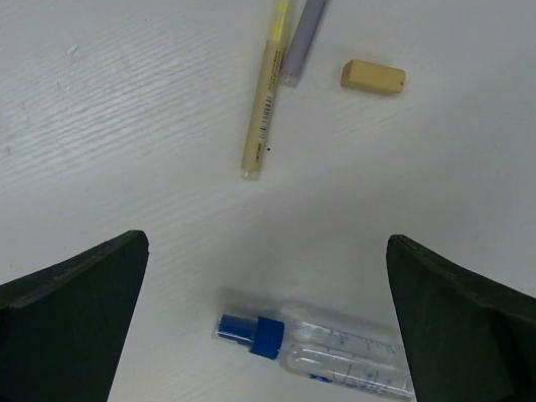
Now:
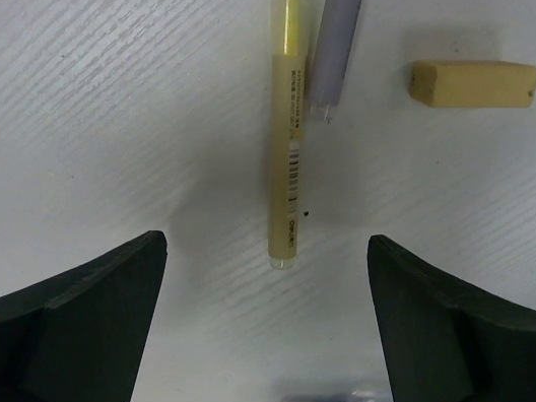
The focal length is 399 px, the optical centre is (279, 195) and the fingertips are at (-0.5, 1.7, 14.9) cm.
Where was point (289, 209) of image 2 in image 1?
[259, 135]
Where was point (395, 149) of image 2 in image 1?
[328, 115]
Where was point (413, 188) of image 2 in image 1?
[338, 142]
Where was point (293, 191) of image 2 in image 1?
[264, 123]
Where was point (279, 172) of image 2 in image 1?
[257, 107]
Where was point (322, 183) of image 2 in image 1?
[282, 127]
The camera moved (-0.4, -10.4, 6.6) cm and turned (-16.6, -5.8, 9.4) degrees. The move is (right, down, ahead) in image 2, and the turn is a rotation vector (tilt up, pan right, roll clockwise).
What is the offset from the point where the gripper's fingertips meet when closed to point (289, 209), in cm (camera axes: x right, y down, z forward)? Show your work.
Same point in image 1: (259, 135)
Lens distortion: small
Corrected for the turn = (259, 135) rotated by (16.6, 5.8, -9.4) degrees = (279, 9)
Parallax in y = 9 - 209 = -200 px
Pixels from centre = 9 - 195 = -186 px
Depth = (focal length * move down - pixels from centre * move ahead) / parallax = (399 * (-10.4) - (-186) * 6.6) / (-200) = (-4149.6 - (-1227.6)) / (-200) = -2922 / (-200) = 14.6 cm
Right of the camera = (x - centre x) * depth / focal length = (289 - 279) * 14.6 / 399 = 0.4 cm
Down from the camera = (y - centre y) * depth / focal length = (209 - 195) * 14.6 / 399 = 0.5 cm
Offset = (right, down, depth) - fingertips = (0.4, 0.5, 14.6) - (-0.5, 1.7, 14.9) = (0.9, -1.2, -0.3) cm
Between the fingers? maybe
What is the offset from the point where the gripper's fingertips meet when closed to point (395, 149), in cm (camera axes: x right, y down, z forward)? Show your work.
Same point in image 1: (328, 115)
Lens distortion: small
Corrected for the turn = (328, 115) rotated by (16.6, 5.8, -9.4) degrees = (352, -31)
Parallax in y = -31 - 149 = -180 px
Pixels from centre = -31 - 195 = -226 px
Depth = (focal length * move down - pixels from centre * move ahead) / parallax = (399 * (-10.4) - (-226) * 6.6) / (-180) = (-4149.6 - (-1491.6)) / (-180) = -2658 / (-180) = 14.8 cm
Right of the camera = (x - centre x) * depth / focal length = (395 - 279) * 14.8 / 399 = 4.3 cm
Down from the camera = (y - centre y) * depth / focal length = (149 - 195) * 14.8 / 399 = -1.7 cm
Offset = (right, down, depth) - fingertips = (4.3, -1.7, 14.8) - (-0.5, 1.7, 14.9) = (4.8, -3.4, -0.1) cm
Between the fingers? no
